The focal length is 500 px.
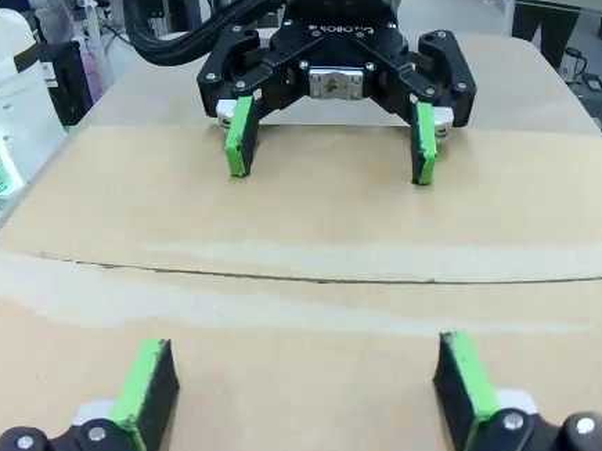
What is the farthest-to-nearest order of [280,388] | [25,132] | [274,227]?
[25,132] → [274,227] → [280,388]

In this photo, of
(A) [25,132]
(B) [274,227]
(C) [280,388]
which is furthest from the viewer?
(A) [25,132]

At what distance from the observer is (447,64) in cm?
23.1

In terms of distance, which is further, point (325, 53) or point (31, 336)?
point (325, 53)

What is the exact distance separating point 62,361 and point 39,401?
1.7 centimetres

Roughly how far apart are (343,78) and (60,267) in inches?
6.11

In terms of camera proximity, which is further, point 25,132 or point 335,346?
point 25,132

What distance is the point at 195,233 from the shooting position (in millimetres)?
200

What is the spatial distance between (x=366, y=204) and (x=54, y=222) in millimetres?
139

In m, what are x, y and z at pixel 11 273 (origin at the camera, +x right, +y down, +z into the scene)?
(-0.120, 0.021, 0.186)

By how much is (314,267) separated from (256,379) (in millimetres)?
50

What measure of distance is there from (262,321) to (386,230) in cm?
6.2

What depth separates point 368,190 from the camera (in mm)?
212

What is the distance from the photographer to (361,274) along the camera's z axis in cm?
17.5

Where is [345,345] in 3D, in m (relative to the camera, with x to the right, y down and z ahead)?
(0.014, 0.037, 0.151)

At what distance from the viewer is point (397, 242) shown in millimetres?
186

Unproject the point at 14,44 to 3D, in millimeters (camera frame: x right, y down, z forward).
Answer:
(-415, -260, 620)

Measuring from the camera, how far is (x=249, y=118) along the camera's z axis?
0.776ft

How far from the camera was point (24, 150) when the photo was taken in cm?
70.9

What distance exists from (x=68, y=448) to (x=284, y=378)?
68 mm

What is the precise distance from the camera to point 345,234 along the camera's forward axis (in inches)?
7.53

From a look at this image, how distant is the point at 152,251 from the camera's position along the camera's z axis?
0.19 m
